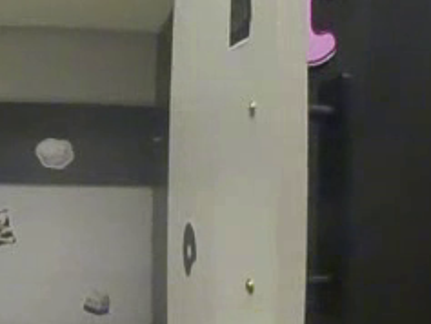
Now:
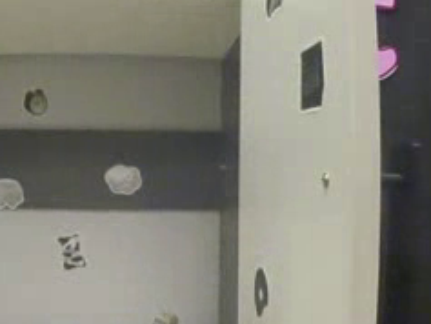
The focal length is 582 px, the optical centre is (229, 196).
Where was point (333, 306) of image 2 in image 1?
[260, 244]
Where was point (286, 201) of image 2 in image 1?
[213, 148]
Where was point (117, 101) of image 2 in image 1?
[50, 75]
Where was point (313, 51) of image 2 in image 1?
out of view
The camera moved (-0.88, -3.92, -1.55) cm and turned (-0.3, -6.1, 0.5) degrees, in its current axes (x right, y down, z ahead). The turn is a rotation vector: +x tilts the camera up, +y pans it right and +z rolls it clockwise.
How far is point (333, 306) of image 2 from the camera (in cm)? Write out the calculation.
Same point in image 1: (260, 244)
Lens distortion: too large to triangulate
Depth by eye ~ 28.8 cm
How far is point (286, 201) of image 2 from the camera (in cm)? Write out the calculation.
Same point in image 1: (213, 148)
Lens distortion: too large to triangulate
Depth by eye ~ 37.7 cm
